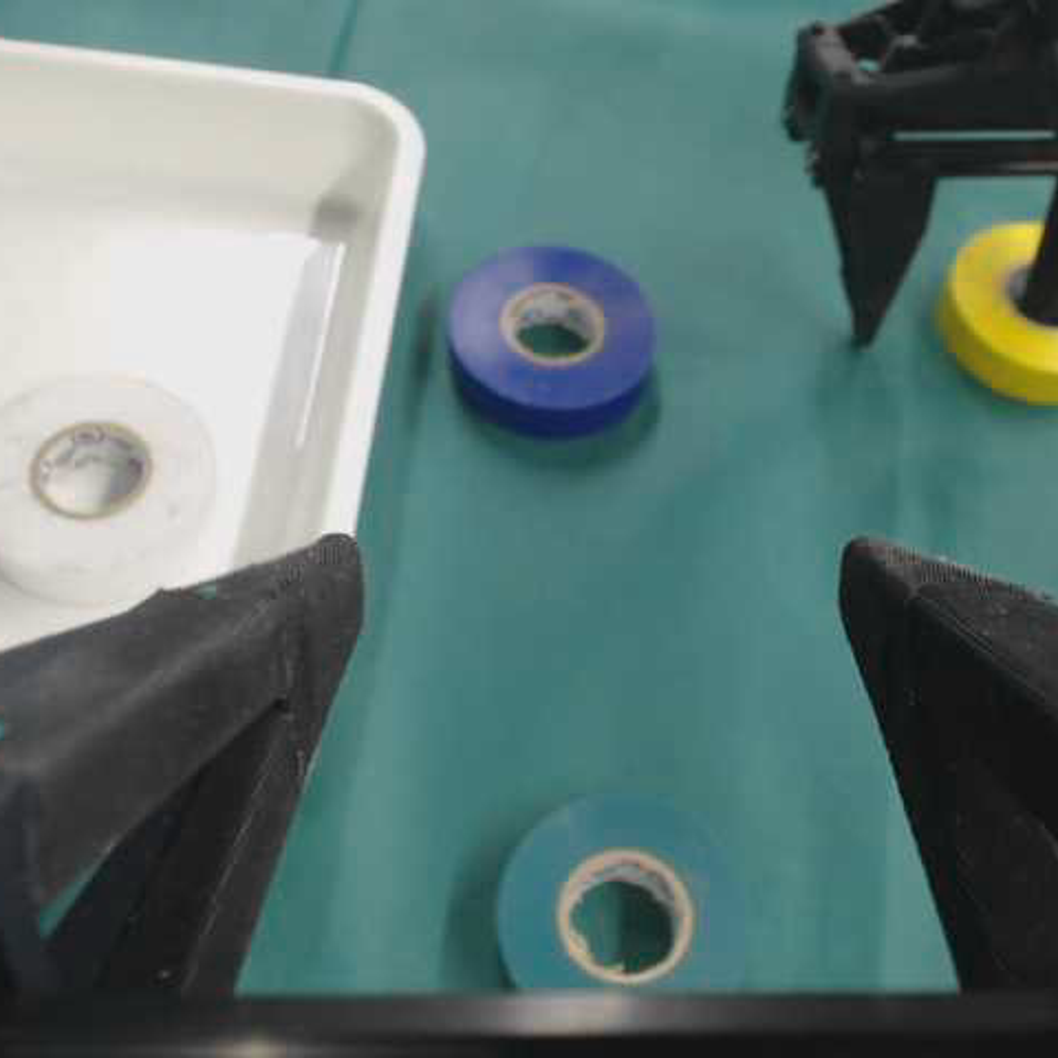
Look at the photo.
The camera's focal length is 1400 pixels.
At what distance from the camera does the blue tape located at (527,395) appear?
The depth is 47.7 centimetres.

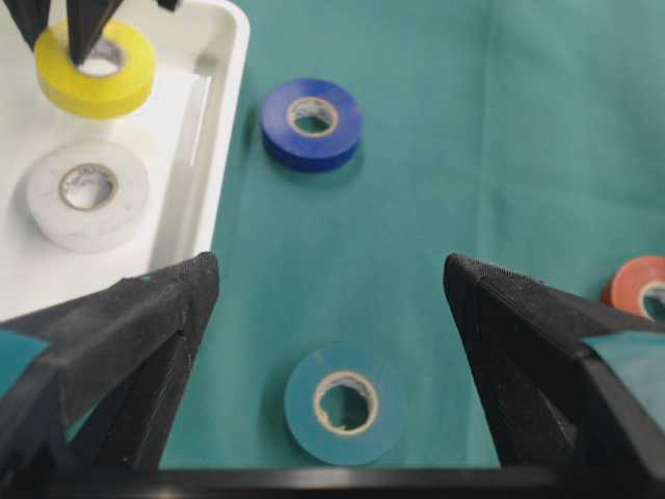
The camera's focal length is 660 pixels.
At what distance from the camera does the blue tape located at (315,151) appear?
The depth is 46.8 centimetres.

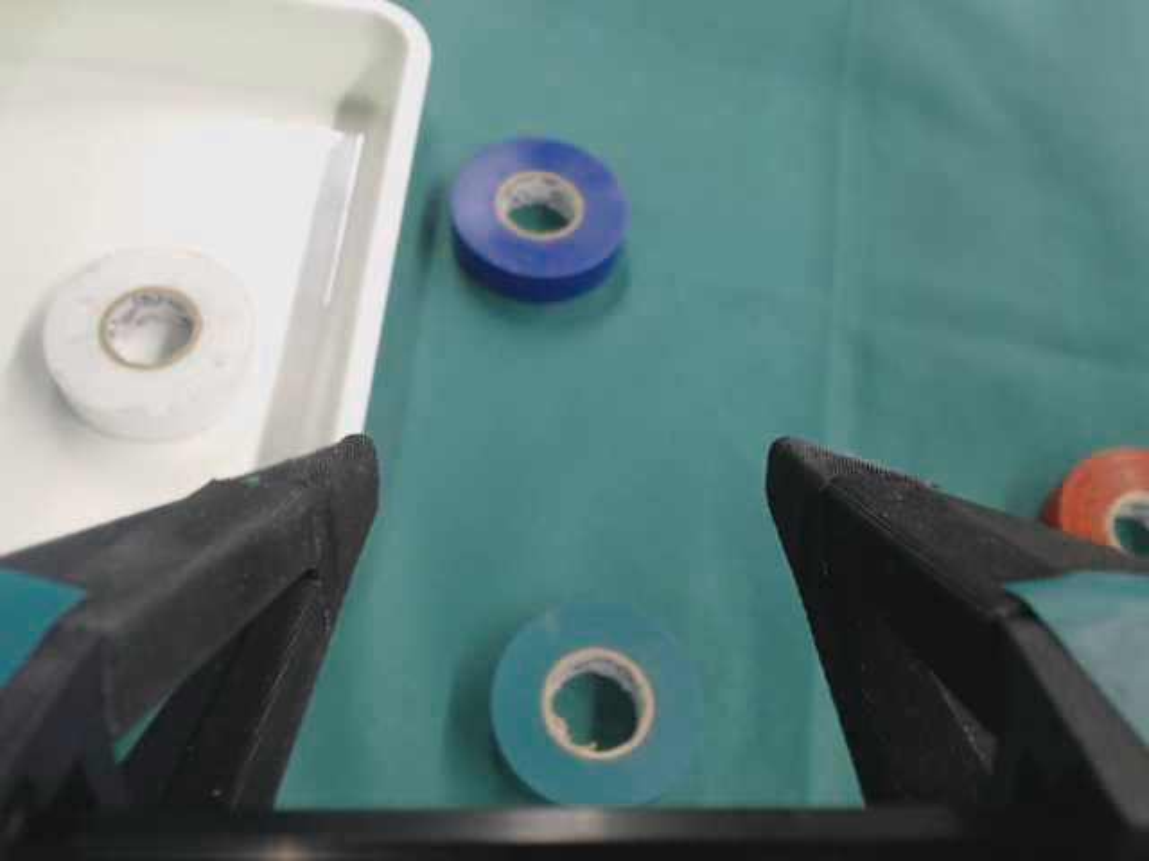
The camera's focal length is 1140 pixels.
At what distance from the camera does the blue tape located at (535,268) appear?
The depth is 46.4 centimetres.

